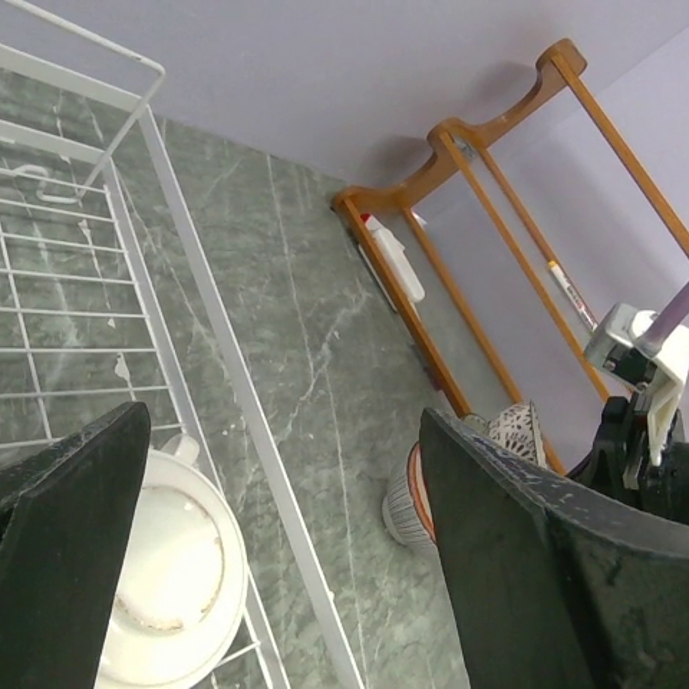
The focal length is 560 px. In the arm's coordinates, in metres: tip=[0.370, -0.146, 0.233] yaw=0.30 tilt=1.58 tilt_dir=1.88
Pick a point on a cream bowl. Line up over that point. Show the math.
Cream bowl: pixel (168, 574)
Where the gripper would land: (17, 607)
Gap right in the picture ~ 0.031 m
Gap up in the picture ~ -0.001 m
Picture right, in the arm's axes = (cos(yaw), sin(yaw)) = (cos(0.30), sin(0.30)) = (0.955, 0.296)
Picture up, in the arm's axes = (-sin(yaw), cos(yaw)) = (-0.296, 0.955)
Move = gap right * picture right + gap up * picture up = 0.031 * (0.955, 0.296) + (-0.001) * (-0.296, 0.955) = (0.030, 0.008) m
Goal = tip + move = (0.370, -0.146) + (0.030, 0.008) = (0.400, -0.138) m
Length of the move = sqrt(0.030**2 + 0.008**2) = 0.031 m
Lined up to begin with (within 0.02 m)? 0.031 >= 0.02, so no
